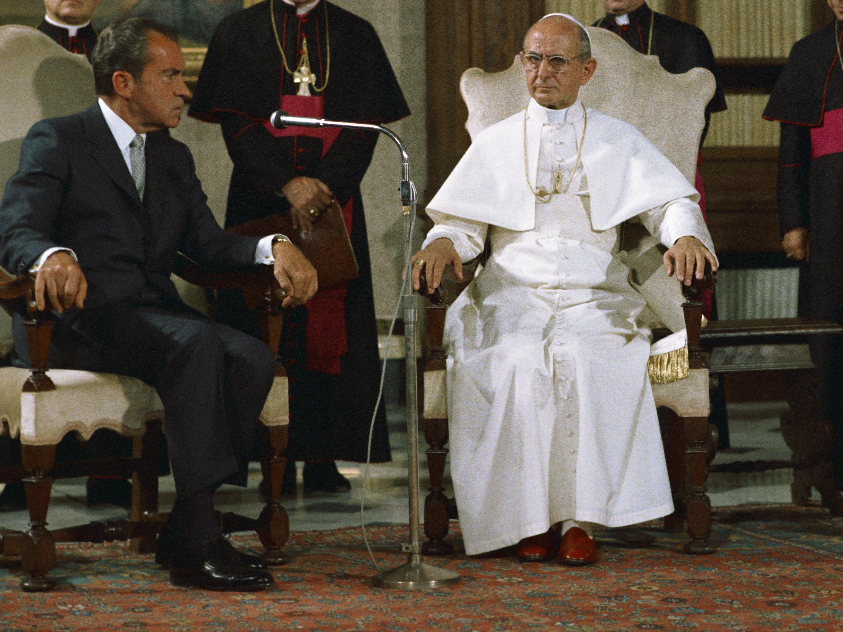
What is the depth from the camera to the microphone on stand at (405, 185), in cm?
612.9
